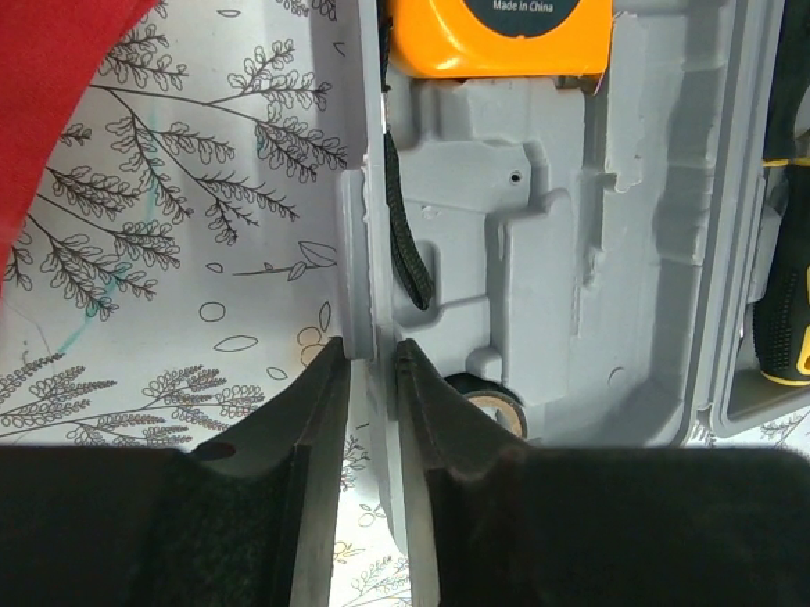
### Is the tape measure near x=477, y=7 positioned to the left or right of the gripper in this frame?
I'd say right.

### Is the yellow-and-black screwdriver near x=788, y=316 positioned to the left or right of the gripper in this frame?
I'd say right.

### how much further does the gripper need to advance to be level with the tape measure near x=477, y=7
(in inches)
That'd be 1.5 inches.

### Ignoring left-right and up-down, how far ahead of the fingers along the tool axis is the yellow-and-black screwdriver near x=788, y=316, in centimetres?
Estimated 3.4 centimetres.

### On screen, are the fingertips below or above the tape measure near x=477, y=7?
The fingertips appear below the tape measure near x=477, y=7 in the 2D image.

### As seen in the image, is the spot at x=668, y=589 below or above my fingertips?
In the image, the spot at x=668, y=589 is below the fingertips.

